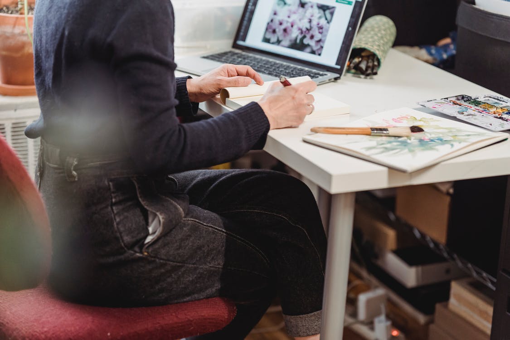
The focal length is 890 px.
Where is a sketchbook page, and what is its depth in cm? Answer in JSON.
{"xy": [410, 147], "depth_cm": 128.1}
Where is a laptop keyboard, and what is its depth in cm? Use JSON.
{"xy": [264, 64], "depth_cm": 171.6}
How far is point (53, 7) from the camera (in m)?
1.265
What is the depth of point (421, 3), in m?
2.075
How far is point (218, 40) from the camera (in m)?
1.961
